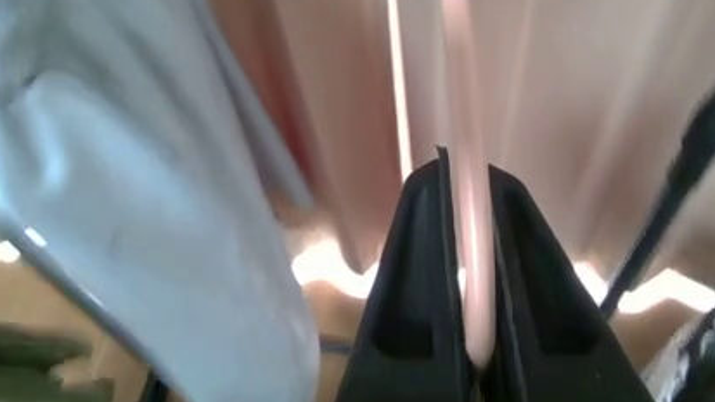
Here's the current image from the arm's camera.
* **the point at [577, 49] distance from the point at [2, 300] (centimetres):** 110
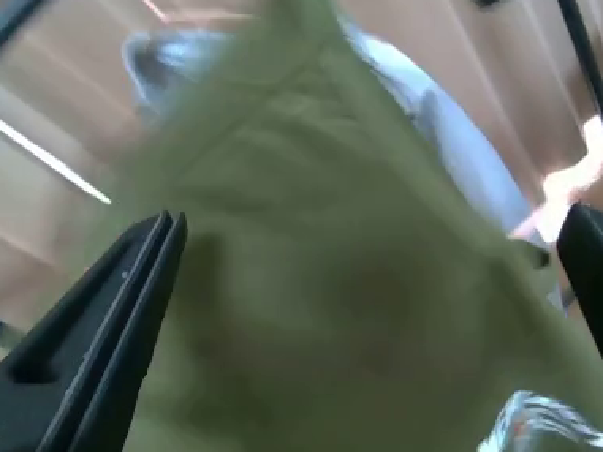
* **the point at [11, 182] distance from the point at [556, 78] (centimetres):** 94
